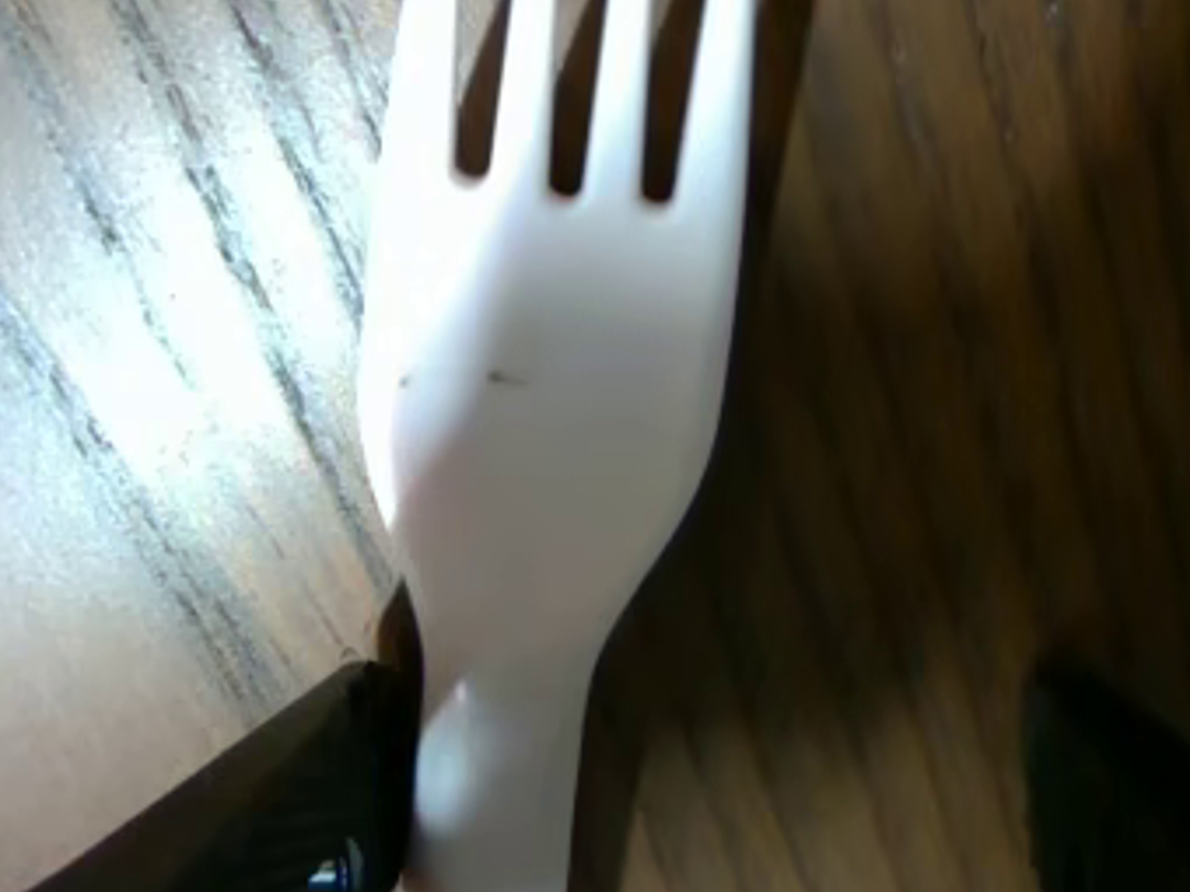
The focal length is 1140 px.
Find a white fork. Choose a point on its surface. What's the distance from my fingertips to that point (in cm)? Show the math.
Where the fingertips would meet: pixel (698, 726), depth ≈ 9.5 cm
White fork: pixel (547, 299), depth ≈ 7.9 cm
Ahead = object depth - fingertip depth = 7.9 - 9.5 = -1.6 cm
Right of the fingertips ≈ -1.0 cm
Down from the fingertips ≈ -3.5 cm
Distance = √(ahead² + right² + down²) = √((-1.6)² + (-1.0)² + (-3.5)²) = 4.0 cm
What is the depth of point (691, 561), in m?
0.088
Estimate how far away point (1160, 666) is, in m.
0.090
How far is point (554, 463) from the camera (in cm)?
8.3
